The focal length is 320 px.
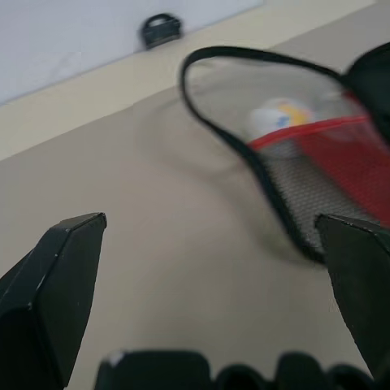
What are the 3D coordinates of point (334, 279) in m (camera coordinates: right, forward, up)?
(0.042, 0.096, -0.025)

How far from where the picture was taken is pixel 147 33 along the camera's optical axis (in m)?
0.615

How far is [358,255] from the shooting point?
0.083 meters

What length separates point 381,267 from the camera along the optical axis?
0.240 feet

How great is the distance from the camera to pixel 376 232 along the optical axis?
0.252 ft

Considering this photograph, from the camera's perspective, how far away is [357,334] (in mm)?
82

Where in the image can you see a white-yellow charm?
[279,117]

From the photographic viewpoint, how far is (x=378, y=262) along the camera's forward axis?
0.074 m

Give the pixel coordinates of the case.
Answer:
(348, 141)

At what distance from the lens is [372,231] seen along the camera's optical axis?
0.077m

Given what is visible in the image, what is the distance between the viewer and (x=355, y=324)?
0.273 ft

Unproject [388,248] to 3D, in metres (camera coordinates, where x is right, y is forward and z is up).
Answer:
(0.043, 0.072, -0.012)
